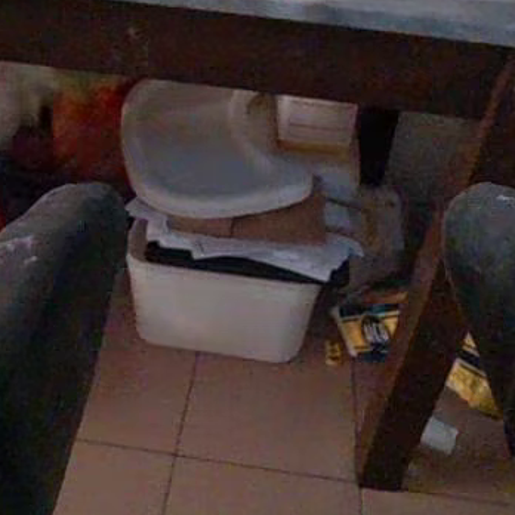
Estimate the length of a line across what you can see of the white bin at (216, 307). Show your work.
Physical size ≈ 29.4 cm
Opposite edges: (130, 277), (302, 337)
Apparent size = √((302 - 130)² + (337 - 277)²) = 182 px
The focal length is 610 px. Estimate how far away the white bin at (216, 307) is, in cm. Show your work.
Distance from the camera = focal length · physical size / apparent size = 610 · 29.4 / 182 = 98.5 cm
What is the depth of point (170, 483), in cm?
86.6
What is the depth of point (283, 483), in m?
0.87
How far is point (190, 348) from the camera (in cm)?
103.5
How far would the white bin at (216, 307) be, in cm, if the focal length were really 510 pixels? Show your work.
Distance from the camera = focal length · physical size / apparent size = 510 · 29.4 / 182 = 82.4 cm
